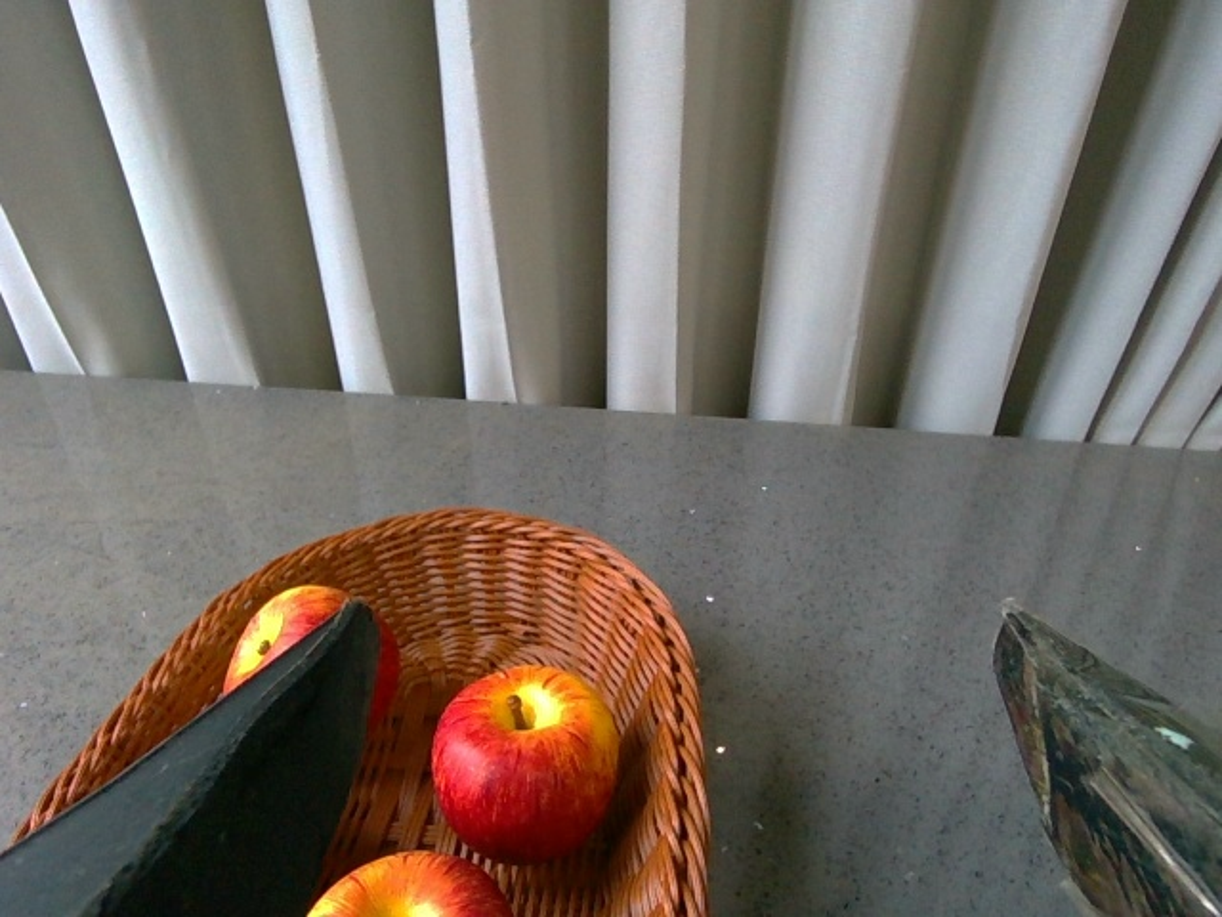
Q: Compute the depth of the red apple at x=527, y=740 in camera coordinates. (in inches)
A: About 11.0in from the camera.
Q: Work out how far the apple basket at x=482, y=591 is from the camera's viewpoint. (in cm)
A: Depth: 43.1cm.
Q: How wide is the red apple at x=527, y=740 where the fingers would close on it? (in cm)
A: Close to 7.1cm.
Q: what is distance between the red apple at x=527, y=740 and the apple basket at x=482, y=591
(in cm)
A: I'd say 16.0cm.
